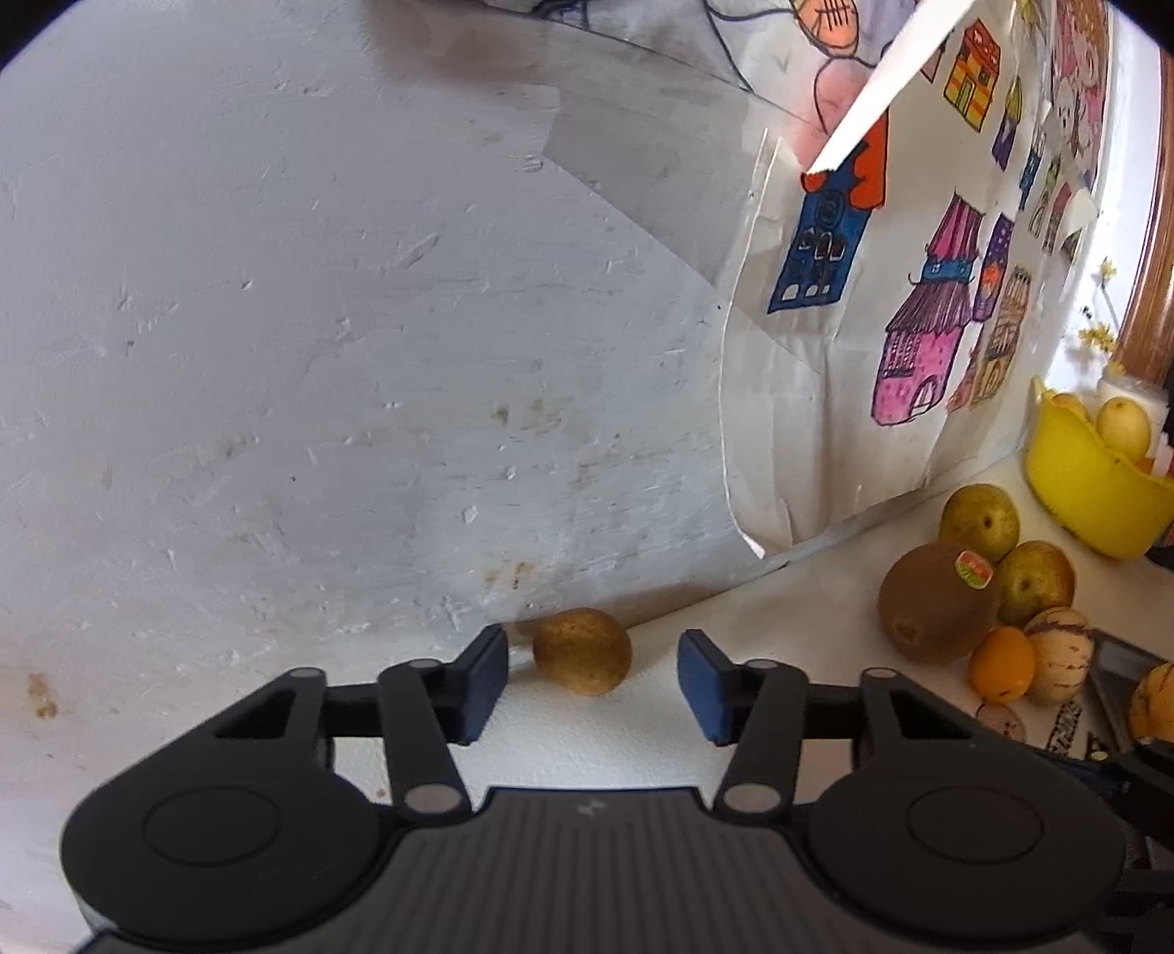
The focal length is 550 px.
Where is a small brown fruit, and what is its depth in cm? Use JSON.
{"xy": [581, 649], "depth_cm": 15.3}
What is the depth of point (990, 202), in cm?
17.1
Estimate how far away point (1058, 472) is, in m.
0.351
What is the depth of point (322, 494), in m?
0.107
